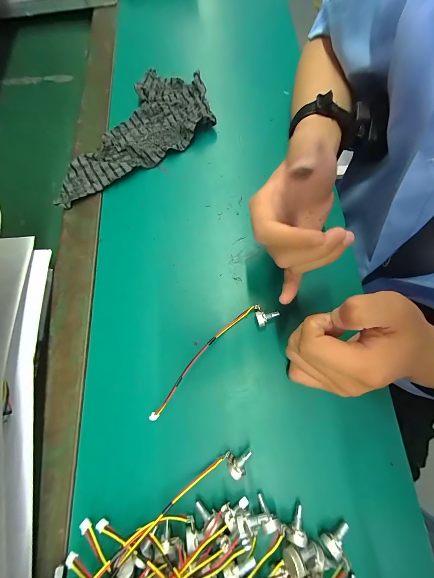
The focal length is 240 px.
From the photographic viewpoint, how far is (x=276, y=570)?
184 mm

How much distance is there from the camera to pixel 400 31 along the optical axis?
0.640 ft

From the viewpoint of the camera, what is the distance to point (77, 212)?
0.996 ft

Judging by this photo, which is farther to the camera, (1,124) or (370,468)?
(1,124)

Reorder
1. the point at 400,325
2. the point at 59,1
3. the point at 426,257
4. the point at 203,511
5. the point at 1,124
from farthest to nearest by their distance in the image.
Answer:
the point at 1,124 > the point at 59,1 > the point at 426,257 > the point at 203,511 > the point at 400,325

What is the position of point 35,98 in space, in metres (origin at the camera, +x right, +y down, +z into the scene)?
(-0.337, -0.354, 0.442)

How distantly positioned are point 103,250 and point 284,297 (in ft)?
0.732

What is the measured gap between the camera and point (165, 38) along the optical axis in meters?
0.634

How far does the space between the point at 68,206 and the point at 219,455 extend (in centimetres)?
33.9

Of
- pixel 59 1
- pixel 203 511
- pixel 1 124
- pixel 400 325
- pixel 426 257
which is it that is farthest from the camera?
pixel 1 124

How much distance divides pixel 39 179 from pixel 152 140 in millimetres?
516

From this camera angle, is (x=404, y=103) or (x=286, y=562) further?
(x=404, y=103)

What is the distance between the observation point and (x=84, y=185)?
31.5 cm

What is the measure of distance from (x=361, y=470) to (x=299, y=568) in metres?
0.091

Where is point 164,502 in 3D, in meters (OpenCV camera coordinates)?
(-0.047, 0.191, 0.212)

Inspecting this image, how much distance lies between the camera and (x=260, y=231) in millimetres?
181

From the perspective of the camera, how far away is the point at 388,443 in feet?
0.715

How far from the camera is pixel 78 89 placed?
43.8cm

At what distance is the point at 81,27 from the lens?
1.531ft

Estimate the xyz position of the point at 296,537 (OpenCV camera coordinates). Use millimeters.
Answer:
(62, 196, 187)

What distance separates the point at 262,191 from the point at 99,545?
320 mm

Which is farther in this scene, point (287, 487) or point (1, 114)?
point (1, 114)

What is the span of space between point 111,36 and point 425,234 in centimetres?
70.7
